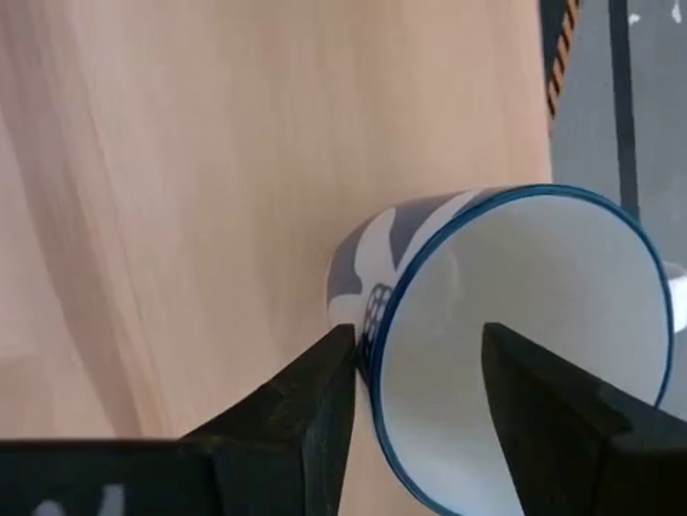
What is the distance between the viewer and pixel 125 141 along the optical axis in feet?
0.583

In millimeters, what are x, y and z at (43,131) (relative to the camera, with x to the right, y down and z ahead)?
(-183, -78, 299)

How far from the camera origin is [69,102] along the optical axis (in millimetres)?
300

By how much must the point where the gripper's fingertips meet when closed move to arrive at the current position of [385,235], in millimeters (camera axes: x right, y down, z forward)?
(-8, -25, 17)

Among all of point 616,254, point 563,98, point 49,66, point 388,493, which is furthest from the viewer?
point 563,98

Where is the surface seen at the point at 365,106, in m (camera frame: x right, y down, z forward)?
(0.010, -0.064, 0.196)

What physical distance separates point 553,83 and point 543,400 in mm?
1469

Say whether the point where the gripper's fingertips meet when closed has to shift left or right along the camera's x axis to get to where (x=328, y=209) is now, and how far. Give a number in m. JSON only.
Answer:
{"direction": "left", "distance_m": 0.025}

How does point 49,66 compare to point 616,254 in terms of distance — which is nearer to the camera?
point 616,254

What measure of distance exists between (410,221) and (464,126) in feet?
0.356

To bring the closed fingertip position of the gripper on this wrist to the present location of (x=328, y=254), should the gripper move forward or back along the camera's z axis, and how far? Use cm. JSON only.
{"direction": "forward", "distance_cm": 9.2}

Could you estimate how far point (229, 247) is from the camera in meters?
0.191

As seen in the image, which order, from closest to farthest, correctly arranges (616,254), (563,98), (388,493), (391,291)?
(391,291) < (616,254) < (388,493) < (563,98)

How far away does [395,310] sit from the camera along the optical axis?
0.099m

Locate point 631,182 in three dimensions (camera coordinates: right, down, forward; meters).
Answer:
(0.923, -0.241, 1.412)

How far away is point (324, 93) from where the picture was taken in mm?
192

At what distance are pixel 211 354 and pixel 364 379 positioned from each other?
0.111 m

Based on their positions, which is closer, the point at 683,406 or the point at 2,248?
the point at 2,248

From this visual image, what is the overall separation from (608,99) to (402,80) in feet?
4.816

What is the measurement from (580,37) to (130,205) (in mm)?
1522

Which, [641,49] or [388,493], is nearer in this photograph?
[388,493]

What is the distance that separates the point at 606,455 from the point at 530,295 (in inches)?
3.53

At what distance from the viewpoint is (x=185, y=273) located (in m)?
0.188

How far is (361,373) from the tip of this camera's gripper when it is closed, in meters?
0.018

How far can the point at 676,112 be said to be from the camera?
1.420m

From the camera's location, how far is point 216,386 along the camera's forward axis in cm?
19.6

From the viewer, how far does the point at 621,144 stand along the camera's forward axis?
1.390 m
